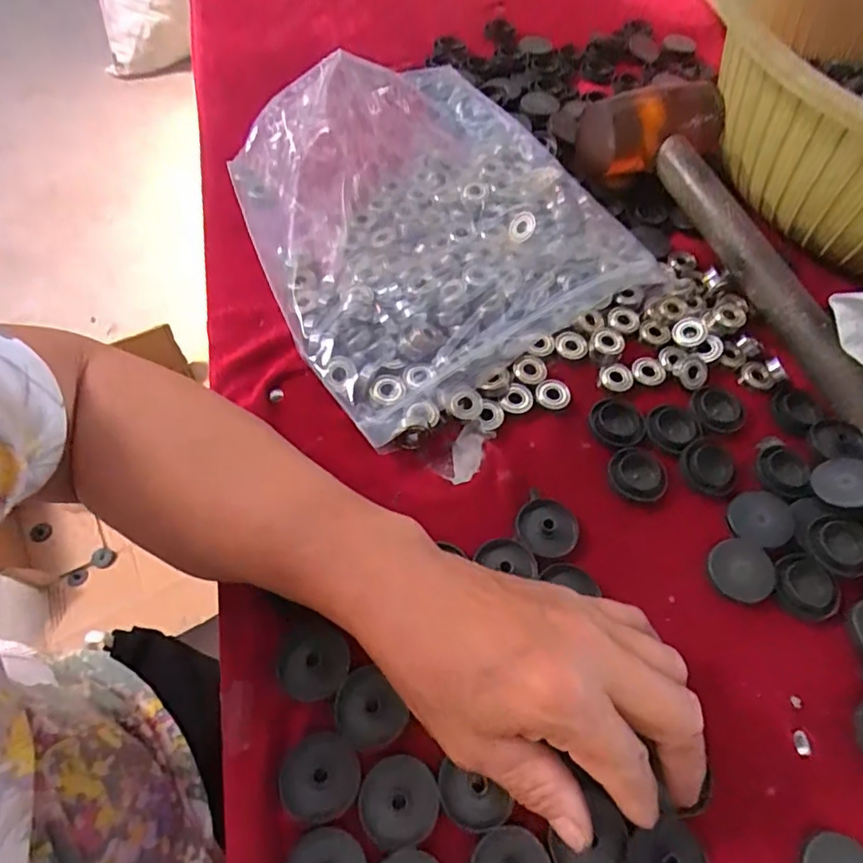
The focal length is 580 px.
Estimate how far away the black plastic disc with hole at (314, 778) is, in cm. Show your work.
Edges: (318, 731), (318, 824)
Actual size: about 4.0 cm
Size in the image = 824 - 731 = 93 px
Depth = focal length * actual size / size in the image = 580 * 4.0 / 93 = 24.9 cm
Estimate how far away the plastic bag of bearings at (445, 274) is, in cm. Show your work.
Edges: (331, 53), (513, 361)
Actual size: about 25.2 cm
Size in the image = sqrt((513 - 331)^2 + (361 - 53)^2) = 358 px
Depth = focal length * actual size / size in the image = 580 * 25.2 / 358 = 40.8 cm
